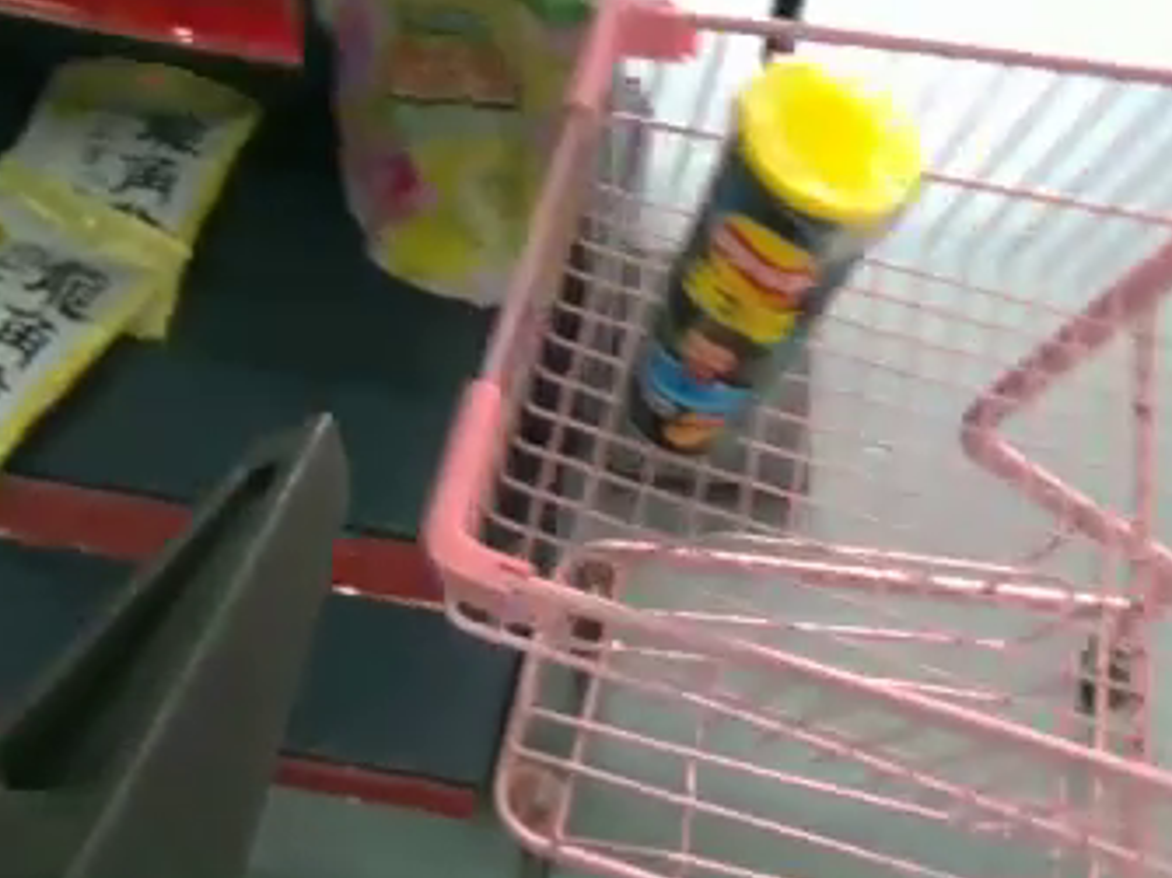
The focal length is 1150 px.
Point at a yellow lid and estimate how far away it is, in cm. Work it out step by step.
Location: (830, 148)
Endpoints: (741, 105), (910, 190)
Apparent size = sqrt((910 - 741)^2 + (190 - 105)^2) = 189 px
Physical size: about 6.6 cm
Depth = focal length * physical size / apparent size = 1150 * 6.6 / 189 = 40.2 cm
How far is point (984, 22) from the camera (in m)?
1.599
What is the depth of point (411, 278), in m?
0.687
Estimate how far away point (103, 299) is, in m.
0.650
